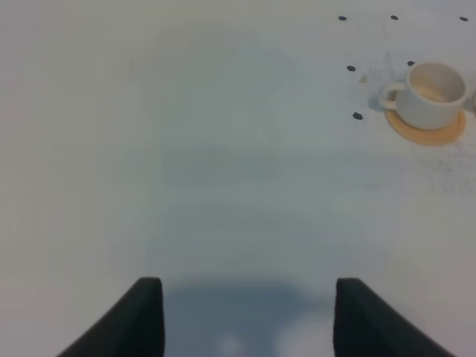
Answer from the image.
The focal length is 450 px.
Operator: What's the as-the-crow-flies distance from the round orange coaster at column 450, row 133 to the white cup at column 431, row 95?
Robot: 3.7 cm
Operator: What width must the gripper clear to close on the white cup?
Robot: 5.1 cm
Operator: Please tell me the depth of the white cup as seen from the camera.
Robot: 39.9 cm
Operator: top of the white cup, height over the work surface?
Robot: 3.7 cm
